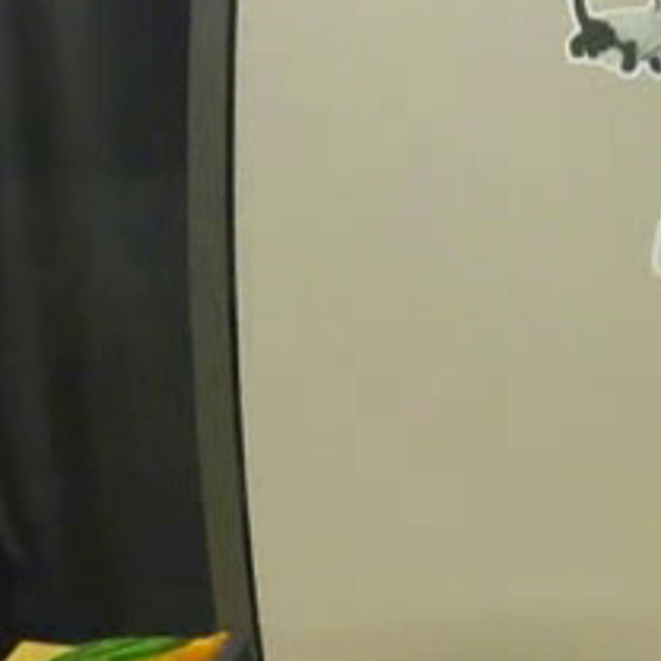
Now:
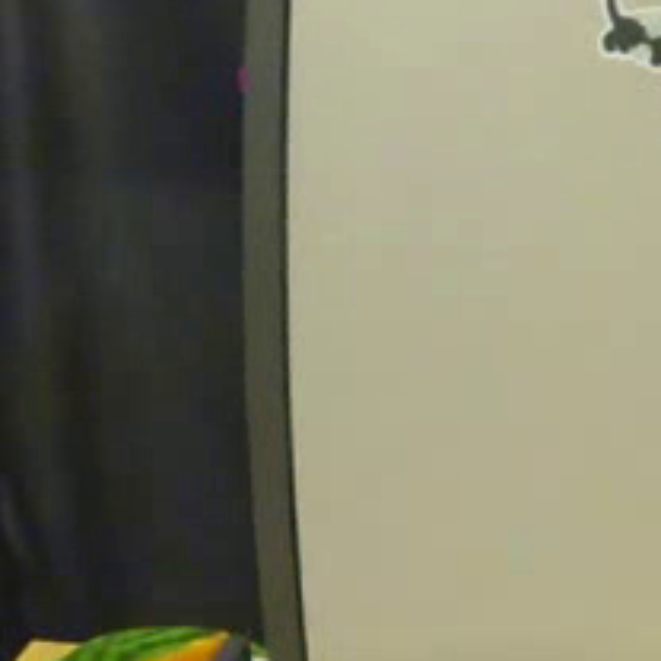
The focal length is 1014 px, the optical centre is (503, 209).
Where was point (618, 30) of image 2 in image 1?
[586, 33]
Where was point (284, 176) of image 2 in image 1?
[233, 190]
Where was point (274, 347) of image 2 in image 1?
[225, 369]
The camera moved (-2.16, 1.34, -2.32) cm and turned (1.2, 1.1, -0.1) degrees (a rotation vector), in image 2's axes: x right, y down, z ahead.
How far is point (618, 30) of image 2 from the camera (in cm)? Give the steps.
In image 1: (586, 33)
Lens distortion: too large to triangulate
Estimated depth ≈ 39.1 cm
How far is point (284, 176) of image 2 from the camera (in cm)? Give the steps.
In image 1: (233, 190)
Lens distortion: too large to triangulate
Estimated depth ≈ 38.2 cm
